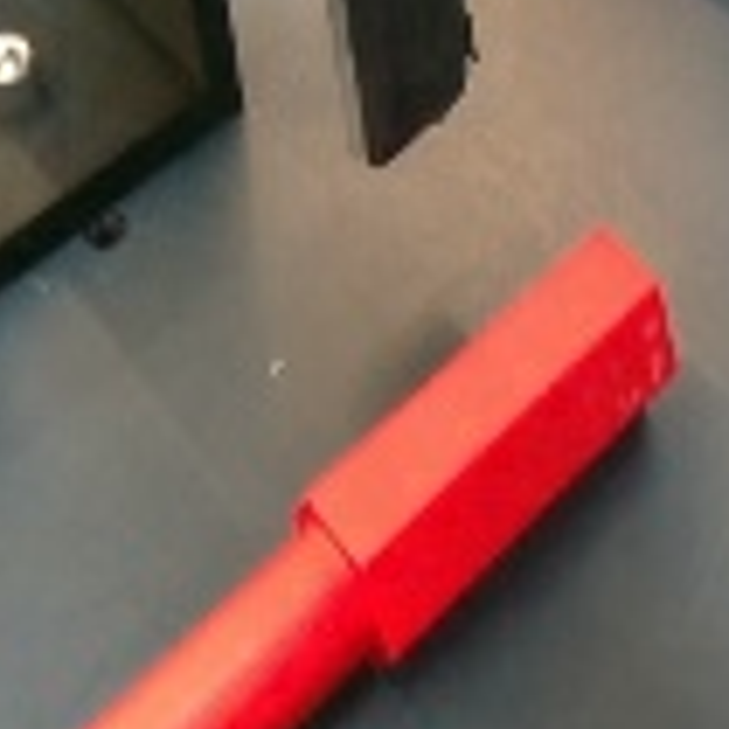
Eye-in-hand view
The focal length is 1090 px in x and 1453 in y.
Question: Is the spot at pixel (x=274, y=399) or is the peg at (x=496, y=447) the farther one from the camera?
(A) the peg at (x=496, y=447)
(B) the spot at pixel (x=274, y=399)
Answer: B

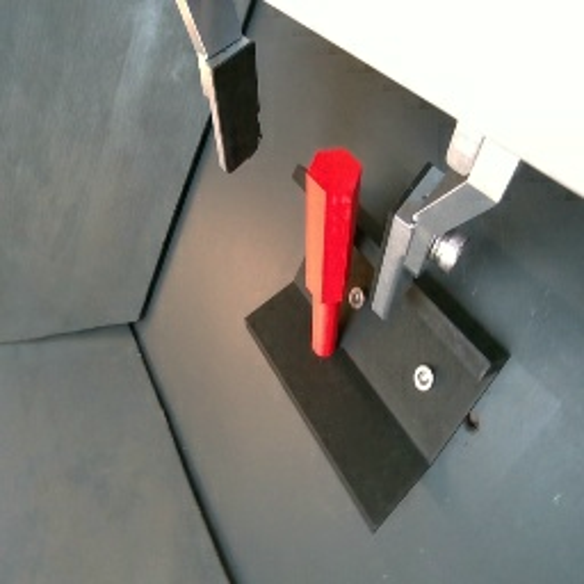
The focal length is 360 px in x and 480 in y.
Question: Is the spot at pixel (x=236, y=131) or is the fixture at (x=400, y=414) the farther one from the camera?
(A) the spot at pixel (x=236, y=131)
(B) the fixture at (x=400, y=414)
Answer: B

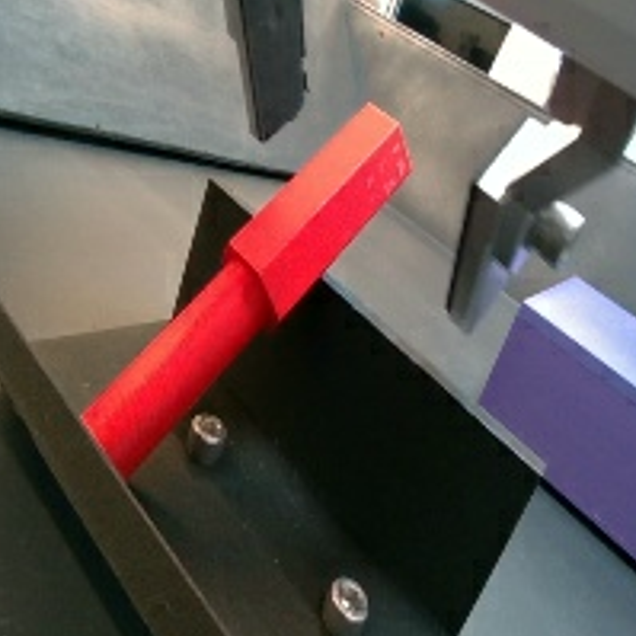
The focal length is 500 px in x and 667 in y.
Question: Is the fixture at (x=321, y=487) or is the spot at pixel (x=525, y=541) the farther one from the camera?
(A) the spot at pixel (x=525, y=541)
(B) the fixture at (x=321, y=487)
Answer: A

